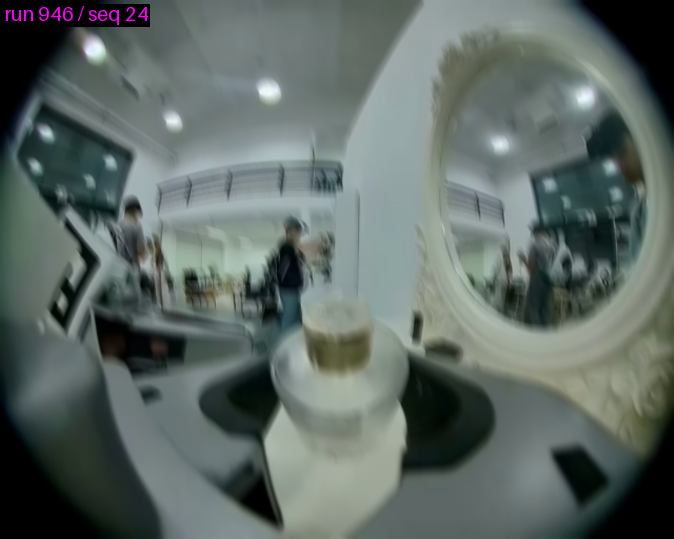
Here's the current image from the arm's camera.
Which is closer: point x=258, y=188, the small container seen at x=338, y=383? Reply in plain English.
Closer: the small container seen at x=338, y=383

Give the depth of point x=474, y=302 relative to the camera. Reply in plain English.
About 28 cm from the camera.

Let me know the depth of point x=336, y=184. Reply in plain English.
Its depth is about 358 cm.

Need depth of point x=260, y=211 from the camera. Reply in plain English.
About 340 cm.

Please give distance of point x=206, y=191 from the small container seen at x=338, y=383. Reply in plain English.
approx 527 cm

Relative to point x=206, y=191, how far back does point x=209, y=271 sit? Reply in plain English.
Roughly 132 cm farther from the camera.

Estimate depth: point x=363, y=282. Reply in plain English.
Looks like 140 cm.

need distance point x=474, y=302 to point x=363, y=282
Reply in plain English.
approx 112 cm

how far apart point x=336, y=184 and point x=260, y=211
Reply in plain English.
Just about 191 cm.

